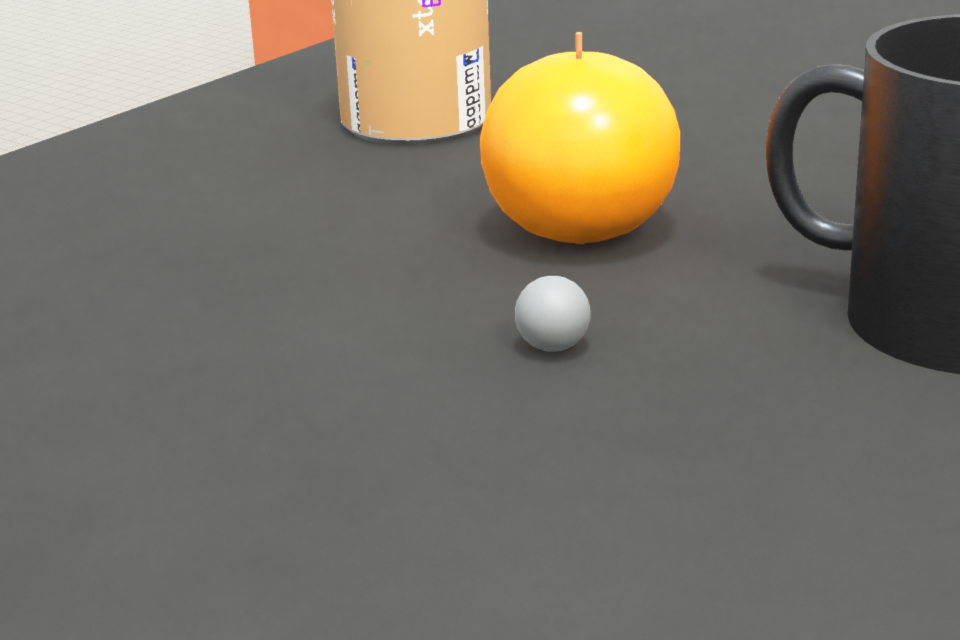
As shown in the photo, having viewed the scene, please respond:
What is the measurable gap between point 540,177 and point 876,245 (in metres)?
0.134

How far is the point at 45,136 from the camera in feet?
12.255

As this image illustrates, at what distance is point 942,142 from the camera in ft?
1.715

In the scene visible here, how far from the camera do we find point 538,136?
62.3 centimetres

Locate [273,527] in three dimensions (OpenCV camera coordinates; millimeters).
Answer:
(-61, 61, 482)

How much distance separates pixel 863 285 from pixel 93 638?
28.9cm

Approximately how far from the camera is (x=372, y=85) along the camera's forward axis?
76.6 cm

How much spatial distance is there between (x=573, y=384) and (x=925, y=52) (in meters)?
0.175

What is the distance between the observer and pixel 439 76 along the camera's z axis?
29.99 inches

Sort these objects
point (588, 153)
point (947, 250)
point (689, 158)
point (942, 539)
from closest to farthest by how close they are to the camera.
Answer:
point (942, 539) → point (947, 250) → point (588, 153) → point (689, 158)

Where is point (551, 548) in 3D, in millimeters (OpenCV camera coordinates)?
(20, 65, 467)

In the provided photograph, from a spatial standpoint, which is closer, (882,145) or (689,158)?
(882,145)

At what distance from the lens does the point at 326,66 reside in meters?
0.899

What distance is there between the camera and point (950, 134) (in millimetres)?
520

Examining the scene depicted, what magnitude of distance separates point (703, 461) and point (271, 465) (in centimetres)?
13.5

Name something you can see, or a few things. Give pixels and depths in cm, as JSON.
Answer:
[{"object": "mug", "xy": [892, 188], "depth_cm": 54.3}]

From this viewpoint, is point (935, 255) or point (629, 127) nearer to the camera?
point (935, 255)

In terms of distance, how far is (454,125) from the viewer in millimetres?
775
